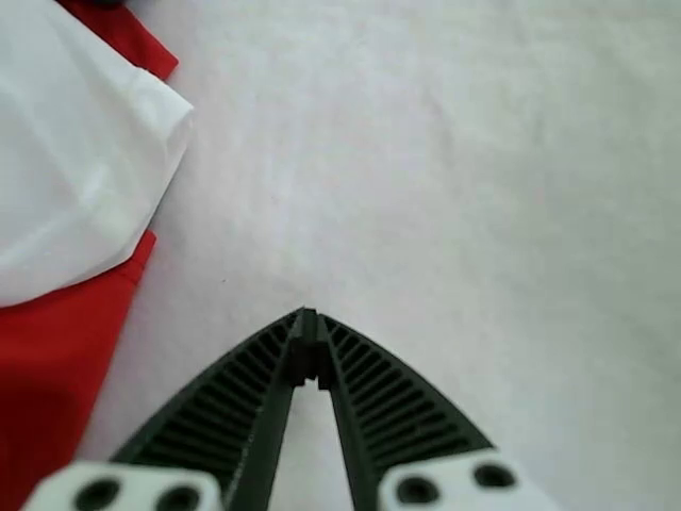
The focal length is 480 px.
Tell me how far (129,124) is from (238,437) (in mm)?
92

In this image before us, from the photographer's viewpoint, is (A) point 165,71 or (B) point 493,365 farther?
(A) point 165,71

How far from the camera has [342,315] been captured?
0.143 metres

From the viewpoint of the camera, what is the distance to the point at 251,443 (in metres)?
0.086

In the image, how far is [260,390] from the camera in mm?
102

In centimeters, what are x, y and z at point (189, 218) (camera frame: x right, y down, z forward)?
(-4.9, -1.2, 15.5)

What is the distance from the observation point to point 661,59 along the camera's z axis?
0.450ft

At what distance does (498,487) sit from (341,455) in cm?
7.2

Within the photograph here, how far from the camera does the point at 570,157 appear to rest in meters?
0.138

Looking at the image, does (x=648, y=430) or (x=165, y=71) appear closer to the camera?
(x=648, y=430)

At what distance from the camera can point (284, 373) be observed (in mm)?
111

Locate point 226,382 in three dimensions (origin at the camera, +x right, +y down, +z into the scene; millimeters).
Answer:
(-24, 27, 102)

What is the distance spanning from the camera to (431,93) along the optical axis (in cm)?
14.7

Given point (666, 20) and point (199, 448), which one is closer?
point (199, 448)

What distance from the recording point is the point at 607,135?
13.7 centimetres

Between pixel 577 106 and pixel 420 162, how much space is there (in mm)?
47

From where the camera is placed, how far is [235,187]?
0.504 ft

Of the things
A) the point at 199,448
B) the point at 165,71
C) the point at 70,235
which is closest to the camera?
the point at 199,448

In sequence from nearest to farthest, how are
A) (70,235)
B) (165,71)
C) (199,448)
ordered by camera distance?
(199,448) → (70,235) → (165,71)

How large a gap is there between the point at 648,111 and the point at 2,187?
0.168m

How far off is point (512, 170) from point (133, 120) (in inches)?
4.27

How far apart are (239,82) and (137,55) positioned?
0.034 m

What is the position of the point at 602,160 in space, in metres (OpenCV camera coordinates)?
(0.074, -0.027, 0.136)
